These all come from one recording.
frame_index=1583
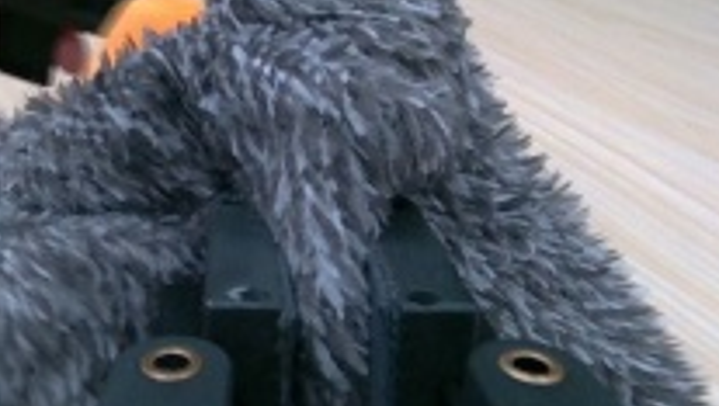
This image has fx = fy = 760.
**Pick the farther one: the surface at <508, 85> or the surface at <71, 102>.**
surface at <508, 85>

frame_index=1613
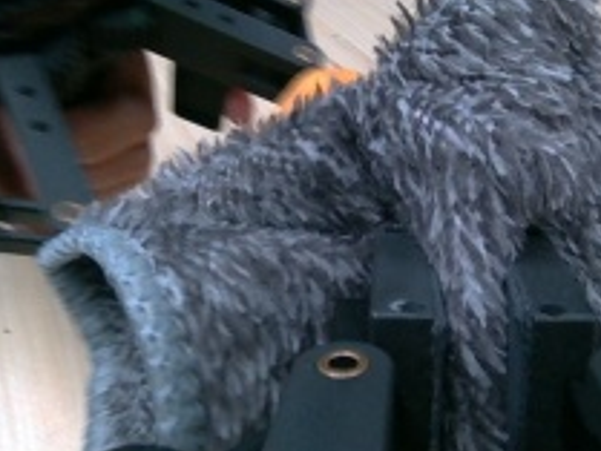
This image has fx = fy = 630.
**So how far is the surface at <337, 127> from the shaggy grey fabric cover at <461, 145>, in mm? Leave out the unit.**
20

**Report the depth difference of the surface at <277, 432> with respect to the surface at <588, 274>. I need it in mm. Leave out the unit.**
-31

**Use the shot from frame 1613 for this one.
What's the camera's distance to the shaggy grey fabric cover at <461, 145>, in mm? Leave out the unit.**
85

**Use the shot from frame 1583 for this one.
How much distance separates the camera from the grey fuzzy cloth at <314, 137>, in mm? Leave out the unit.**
89

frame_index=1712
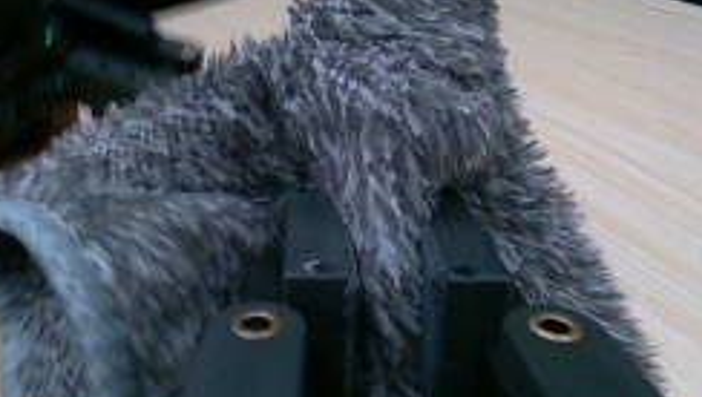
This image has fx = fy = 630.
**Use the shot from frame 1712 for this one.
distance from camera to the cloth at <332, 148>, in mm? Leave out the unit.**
93

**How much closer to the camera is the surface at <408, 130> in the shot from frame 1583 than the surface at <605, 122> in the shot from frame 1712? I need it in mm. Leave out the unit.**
288

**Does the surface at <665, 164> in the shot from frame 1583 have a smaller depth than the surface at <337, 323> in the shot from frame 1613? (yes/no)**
no

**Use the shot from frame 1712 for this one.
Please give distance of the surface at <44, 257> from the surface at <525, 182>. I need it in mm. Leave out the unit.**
76

